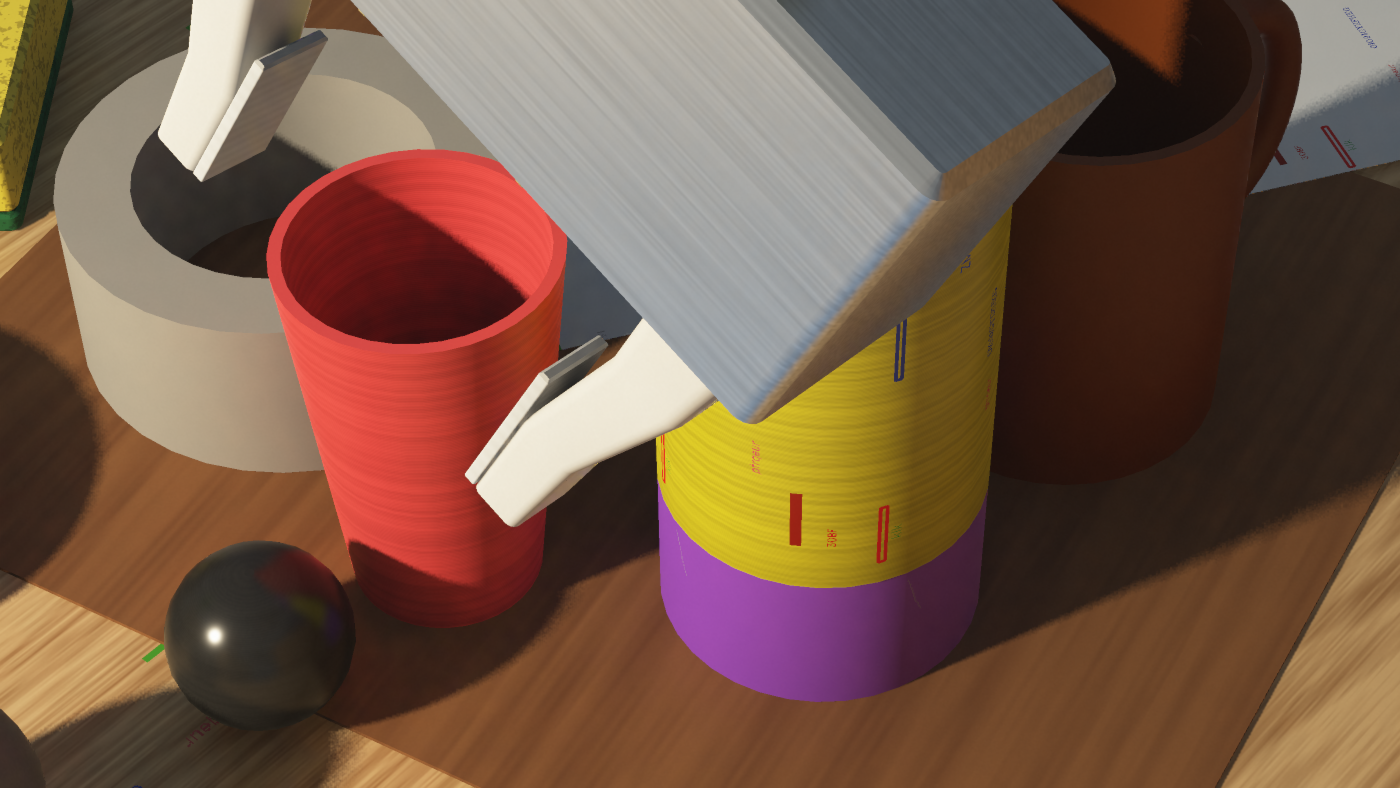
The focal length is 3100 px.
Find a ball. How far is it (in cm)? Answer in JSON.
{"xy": [259, 635], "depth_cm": 67.6}
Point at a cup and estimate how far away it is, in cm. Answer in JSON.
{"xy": [423, 402], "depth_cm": 66.0}
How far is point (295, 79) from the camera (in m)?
0.494
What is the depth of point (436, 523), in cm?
69.4
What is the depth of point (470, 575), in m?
0.712
